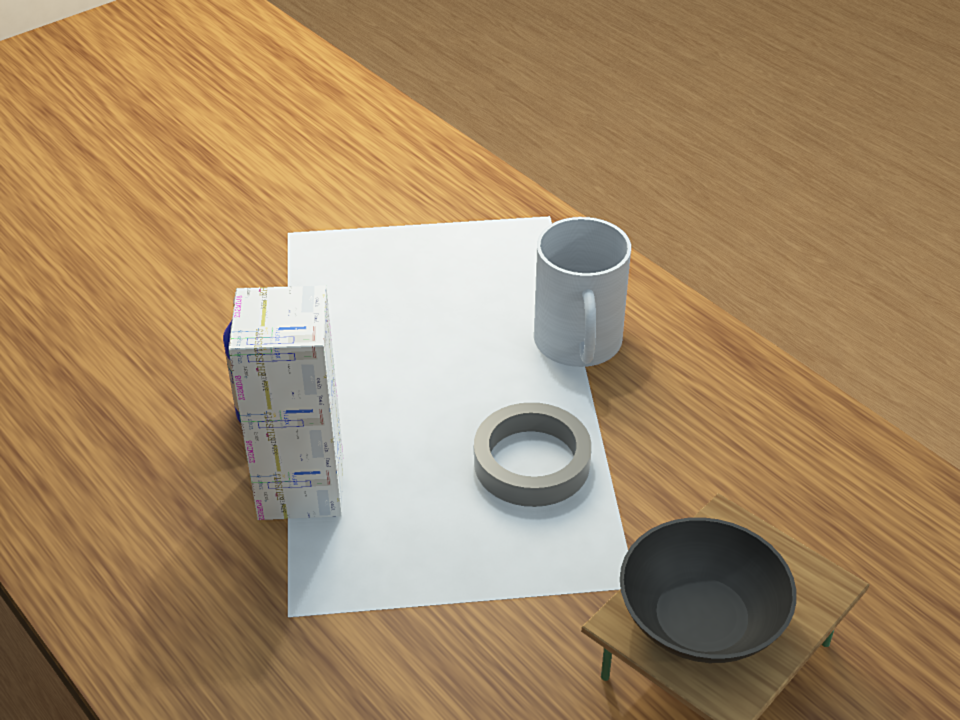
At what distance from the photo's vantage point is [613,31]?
304.4cm

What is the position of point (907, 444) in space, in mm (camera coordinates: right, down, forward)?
(380, 75, 1213)

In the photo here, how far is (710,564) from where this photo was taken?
3.322 feet

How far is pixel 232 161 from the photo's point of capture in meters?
1.534

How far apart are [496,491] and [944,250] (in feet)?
5.176

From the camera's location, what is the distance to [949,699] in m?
1.021

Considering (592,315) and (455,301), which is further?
(455,301)

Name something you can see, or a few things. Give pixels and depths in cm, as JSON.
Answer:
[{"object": "bowl", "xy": [707, 589], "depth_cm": 100.4}]

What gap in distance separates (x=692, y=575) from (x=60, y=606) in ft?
1.632

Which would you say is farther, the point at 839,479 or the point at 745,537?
the point at 839,479

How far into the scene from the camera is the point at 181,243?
1425 millimetres

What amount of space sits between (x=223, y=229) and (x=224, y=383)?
0.237 metres

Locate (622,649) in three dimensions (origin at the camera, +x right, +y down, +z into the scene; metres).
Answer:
(0.101, 0.206, 0.970)

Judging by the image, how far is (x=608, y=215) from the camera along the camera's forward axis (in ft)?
8.353

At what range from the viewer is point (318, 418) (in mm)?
1069

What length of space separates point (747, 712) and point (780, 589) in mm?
94

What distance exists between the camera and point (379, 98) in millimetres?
1630

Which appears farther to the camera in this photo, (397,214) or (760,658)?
(397,214)
